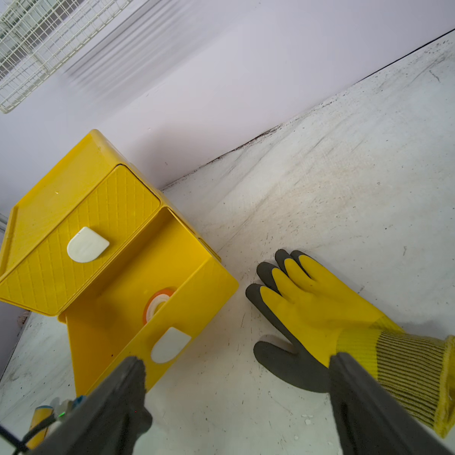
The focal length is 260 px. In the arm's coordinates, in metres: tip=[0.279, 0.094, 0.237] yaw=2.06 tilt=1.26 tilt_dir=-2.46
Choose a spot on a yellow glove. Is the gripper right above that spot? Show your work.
Yellow glove: at (327, 311)
Where the gripper would land: (354, 432)
Error right in the picture ≈ 0.005 m, ignoring height (the point only appears left of the landing spot because of the viewpoint)
Error up in the picture ≈ 0.098 m
Picture right, in the arm's axes = (cos(yaw), sin(yaw)) = (cos(2.06), sin(2.06)) = (-0.470, 0.883)
Picture up, in the arm's axes = (-sin(yaw), cos(yaw)) = (-0.883, -0.470)
Move = error right × picture right + error up × picture up = 0.005 × (-0.470, 0.883) + 0.098 × (-0.883, -0.470) = (-0.089, -0.042) m
Goal = tip + move = (0.279, 0.094) + (-0.089, -0.042) = (0.190, 0.052) m
Length of the move = √((-0.089)² + (-0.042)²) = 0.098 m
Lined up (within 0.02 m)? 0.098 ≥ 0.02, so no
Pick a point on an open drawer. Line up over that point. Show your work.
Open drawer: at (209, 299)
Where the gripper would land: (354, 432)
Error right in the picture ≈ -0.102 m
Error up in the picture ≈ 0.102 m
Picture right, in the arm's axes = (cos(yaw), sin(yaw)) = (cos(2.06), sin(2.06)) = (-0.470, 0.883)
Picture up, in the arm's axes = (-sin(yaw), cos(yaw)) = (-0.883, -0.470)
Move = error right × picture right + error up × picture up = -0.102 × (-0.470, 0.883) + 0.102 × (-0.883, -0.470) = (-0.042, -0.138) m
Goal = tip + move = (0.279, 0.094) + (-0.042, -0.138) = (0.237, -0.044) m
Length of the move = √((-0.042)² + (-0.138)²) = 0.144 m
Already lined up (within 0.02 m)? 0.144 ≥ 0.02, so no
